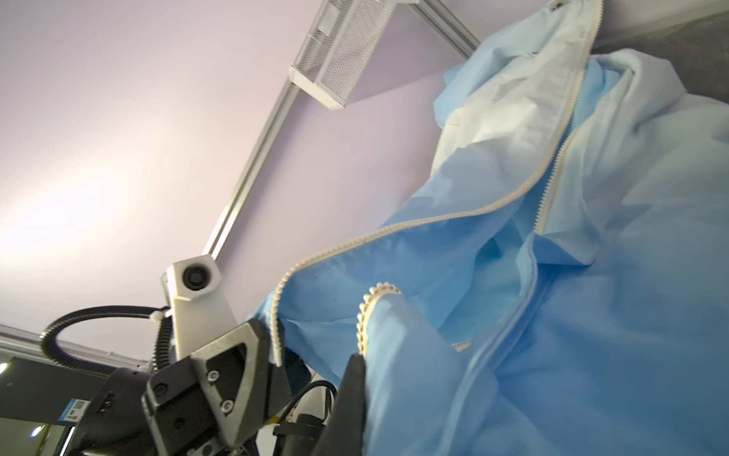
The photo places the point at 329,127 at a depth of 0.599 meters.
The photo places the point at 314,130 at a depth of 0.594 meters.
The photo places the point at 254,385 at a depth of 0.174 meters.
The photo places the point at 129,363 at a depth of 0.653 meters.
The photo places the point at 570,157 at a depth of 0.270 meters.
